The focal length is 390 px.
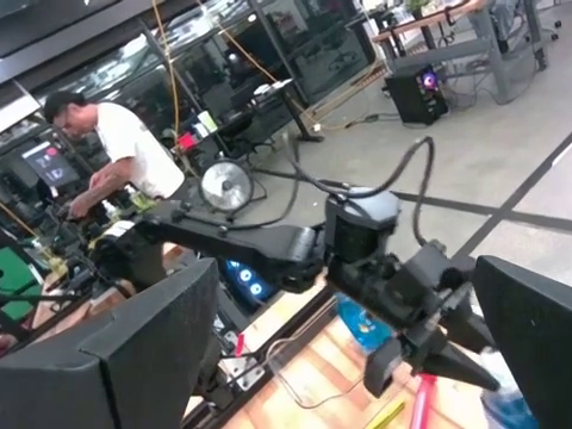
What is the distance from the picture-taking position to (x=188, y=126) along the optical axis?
4.142 m

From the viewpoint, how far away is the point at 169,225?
1.578 feet

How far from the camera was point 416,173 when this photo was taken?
2882mm

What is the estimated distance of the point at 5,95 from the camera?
4135mm

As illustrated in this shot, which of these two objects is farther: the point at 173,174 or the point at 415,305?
the point at 173,174

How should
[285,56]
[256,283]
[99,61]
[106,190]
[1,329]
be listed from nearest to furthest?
[1,329] → [106,190] → [256,283] → [99,61] → [285,56]

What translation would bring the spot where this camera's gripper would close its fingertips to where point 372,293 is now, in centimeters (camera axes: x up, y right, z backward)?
(-6.5, 7.0, -29.0)

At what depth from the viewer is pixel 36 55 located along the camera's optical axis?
4.135 m

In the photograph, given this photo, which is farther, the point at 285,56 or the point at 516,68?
the point at 285,56

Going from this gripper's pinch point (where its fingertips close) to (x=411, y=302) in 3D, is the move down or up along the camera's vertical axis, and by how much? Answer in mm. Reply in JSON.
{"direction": "down", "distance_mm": 68}

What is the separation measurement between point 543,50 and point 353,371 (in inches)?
155.05

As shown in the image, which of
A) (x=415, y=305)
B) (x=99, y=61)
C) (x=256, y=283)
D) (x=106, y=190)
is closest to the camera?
(x=415, y=305)

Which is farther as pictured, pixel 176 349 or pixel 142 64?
pixel 142 64

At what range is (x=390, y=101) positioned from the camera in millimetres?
4465

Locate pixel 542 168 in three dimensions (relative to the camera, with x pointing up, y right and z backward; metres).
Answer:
(0.269, 1.507, -2.132)

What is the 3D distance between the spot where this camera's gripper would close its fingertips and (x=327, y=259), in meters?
0.322

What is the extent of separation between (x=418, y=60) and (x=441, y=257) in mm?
3470

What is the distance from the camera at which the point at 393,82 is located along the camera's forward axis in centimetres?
346.9

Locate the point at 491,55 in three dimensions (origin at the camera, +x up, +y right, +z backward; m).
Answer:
(1.259, 1.625, -2.898)

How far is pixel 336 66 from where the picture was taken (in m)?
5.211

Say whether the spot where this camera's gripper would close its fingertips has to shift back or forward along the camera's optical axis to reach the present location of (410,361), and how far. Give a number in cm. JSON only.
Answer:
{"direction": "forward", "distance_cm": 24.9}

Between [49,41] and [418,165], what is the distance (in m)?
3.901

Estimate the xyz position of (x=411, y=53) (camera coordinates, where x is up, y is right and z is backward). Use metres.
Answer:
(1.503, 1.173, -3.490)

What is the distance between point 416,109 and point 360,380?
10.746ft

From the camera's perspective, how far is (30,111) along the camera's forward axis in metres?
4.194

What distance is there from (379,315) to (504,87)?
331.0cm

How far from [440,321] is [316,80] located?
513.0 cm
